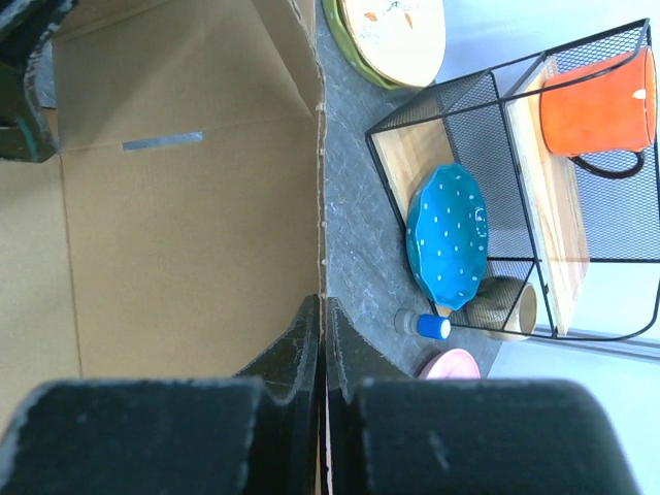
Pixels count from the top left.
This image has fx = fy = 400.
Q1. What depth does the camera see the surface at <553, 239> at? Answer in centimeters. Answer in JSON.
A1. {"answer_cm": 43.8}

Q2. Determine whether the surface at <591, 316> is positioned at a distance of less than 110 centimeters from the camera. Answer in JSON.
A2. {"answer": true}

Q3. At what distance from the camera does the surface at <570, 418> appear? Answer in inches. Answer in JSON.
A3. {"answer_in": 1.3}

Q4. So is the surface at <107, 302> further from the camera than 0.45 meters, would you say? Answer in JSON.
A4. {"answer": false}

